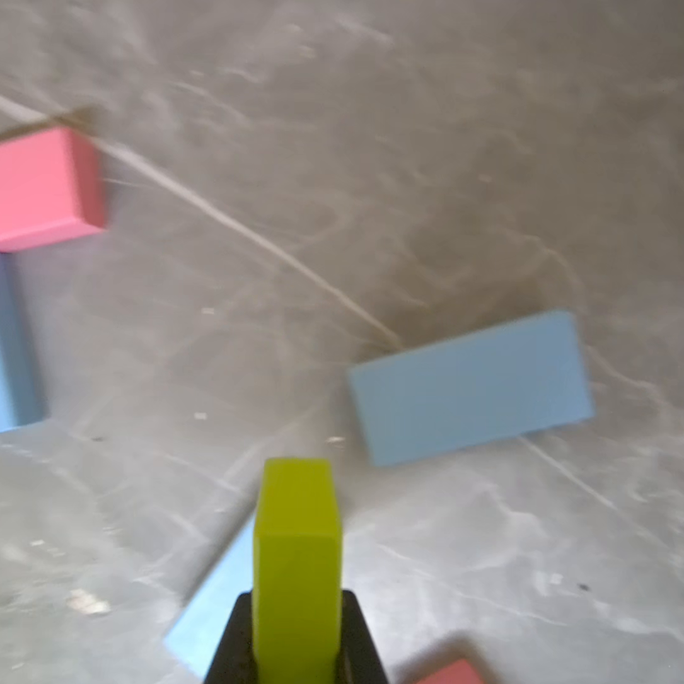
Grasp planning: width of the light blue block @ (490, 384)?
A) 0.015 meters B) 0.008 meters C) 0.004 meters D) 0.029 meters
D) 0.029 meters
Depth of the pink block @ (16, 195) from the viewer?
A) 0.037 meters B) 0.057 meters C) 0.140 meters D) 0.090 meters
C) 0.140 meters
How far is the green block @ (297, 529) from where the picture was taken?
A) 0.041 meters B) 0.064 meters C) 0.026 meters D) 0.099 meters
B) 0.064 meters
